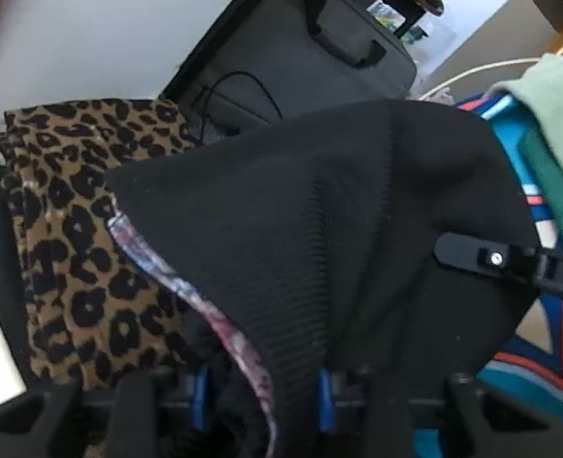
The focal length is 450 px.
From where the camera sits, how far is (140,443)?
0.066m

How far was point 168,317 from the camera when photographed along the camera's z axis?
26.6cm

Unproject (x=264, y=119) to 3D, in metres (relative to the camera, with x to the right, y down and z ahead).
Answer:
(-0.027, -0.177, 0.692)

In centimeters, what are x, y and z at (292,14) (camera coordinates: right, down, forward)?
(2.0, -32.1, 60.4)

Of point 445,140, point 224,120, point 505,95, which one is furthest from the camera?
point 224,120

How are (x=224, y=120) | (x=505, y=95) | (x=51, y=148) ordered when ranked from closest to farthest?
(x=51, y=148)
(x=505, y=95)
(x=224, y=120)

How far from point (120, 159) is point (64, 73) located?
10.8 cm

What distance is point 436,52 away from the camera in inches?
69.78

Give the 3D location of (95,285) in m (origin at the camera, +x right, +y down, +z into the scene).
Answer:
(-0.110, 0.033, 0.242)

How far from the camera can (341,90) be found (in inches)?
27.79

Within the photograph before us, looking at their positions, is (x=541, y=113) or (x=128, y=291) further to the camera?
(x=541, y=113)

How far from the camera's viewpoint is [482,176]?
24.2cm

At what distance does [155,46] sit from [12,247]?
0.747ft

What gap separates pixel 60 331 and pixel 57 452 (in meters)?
0.170

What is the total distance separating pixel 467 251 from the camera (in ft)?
0.776

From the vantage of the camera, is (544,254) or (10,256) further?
(10,256)

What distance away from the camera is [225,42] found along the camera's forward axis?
22.47 inches

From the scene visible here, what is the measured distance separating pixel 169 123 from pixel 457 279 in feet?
0.934

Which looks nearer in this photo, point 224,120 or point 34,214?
point 34,214

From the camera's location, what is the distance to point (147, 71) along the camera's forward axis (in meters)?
0.394

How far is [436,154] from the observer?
0.759 ft

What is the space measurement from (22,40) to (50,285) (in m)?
0.215

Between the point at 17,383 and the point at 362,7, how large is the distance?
697mm
